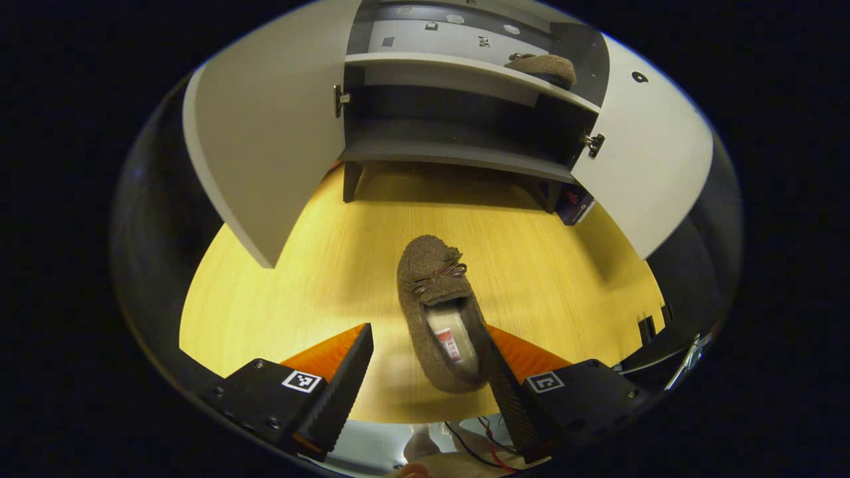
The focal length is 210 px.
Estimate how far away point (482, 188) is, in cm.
46.3
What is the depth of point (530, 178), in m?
0.533
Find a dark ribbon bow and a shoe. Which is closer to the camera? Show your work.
Dark ribbon bow: at (455, 269), depth ≈ 23.3 cm
Shoe: at (438, 301), depth ≈ 20.9 cm
Depths: 20.9 < 23.3
Closer to the camera: shoe
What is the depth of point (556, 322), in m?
0.261
